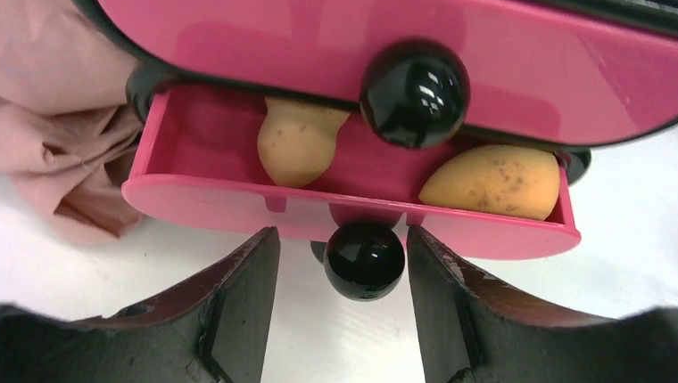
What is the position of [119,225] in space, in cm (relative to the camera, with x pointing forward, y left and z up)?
(19.9, 11.2, -1.8)

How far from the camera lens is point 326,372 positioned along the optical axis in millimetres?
214

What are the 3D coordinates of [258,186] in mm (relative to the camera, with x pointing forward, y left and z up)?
(133, 28, 2)

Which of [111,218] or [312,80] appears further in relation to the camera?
[111,218]

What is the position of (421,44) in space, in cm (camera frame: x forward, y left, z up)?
(10.0, -2.2, 3.8)

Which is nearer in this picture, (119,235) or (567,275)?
(119,235)

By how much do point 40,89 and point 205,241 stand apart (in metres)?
0.11

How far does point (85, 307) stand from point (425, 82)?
211mm

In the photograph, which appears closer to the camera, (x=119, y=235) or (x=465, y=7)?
(x=465, y=7)

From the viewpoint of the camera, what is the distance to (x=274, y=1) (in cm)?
9.6

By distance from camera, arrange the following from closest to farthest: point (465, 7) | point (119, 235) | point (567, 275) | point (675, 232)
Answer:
point (465, 7) → point (119, 235) → point (567, 275) → point (675, 232)

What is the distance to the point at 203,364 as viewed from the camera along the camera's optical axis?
6.9 cm

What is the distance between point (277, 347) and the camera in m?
0.21

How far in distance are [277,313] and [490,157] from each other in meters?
0.15

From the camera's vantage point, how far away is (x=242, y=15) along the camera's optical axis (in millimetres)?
101

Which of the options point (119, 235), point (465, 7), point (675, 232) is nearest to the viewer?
point (465, 7)

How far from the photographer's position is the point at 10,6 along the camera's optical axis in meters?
0.16

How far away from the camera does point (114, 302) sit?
210 millimetres

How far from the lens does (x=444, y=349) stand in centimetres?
9.5

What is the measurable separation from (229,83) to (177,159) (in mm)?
43

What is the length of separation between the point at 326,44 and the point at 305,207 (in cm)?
5.9

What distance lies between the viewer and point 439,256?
0.354 ft
